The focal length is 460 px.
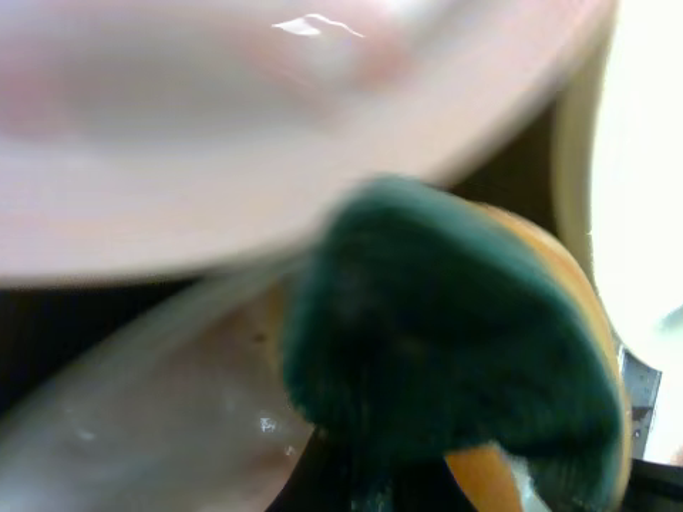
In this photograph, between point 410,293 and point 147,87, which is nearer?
point 147,87

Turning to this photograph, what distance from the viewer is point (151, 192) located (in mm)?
69

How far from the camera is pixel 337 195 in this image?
0.09 meters

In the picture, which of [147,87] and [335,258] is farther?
[335,258]

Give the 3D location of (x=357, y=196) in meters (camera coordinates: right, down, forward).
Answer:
(0.003, -0.011, 0.086)

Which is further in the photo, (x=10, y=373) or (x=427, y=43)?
(x=427, y=43)

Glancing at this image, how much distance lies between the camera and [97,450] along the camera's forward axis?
0.07m

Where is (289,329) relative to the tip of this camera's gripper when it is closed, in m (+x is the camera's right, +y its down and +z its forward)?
(-0.016, -0.019, -0.005)

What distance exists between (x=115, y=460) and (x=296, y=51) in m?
0.07

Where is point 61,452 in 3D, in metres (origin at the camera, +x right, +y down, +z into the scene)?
(-0.041, 0.029, 0.070)

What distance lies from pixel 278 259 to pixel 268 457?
0.04 meters

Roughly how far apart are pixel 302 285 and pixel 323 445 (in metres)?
0.03

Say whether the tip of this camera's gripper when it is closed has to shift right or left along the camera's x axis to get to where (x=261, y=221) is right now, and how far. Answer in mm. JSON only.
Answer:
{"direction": "left", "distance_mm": 20}

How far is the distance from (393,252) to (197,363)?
40 millimetres

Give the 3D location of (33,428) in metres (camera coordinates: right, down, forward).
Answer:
(-0.043, 0.025, 0.068)

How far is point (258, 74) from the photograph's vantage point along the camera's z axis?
7.2 cm

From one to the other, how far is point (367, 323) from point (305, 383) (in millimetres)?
17

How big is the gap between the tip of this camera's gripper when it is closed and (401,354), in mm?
18

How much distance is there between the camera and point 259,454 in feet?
0.30

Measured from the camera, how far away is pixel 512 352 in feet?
0.29

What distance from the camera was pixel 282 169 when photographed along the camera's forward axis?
0.08m

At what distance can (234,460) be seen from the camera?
8.9cm

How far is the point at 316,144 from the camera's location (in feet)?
0.27
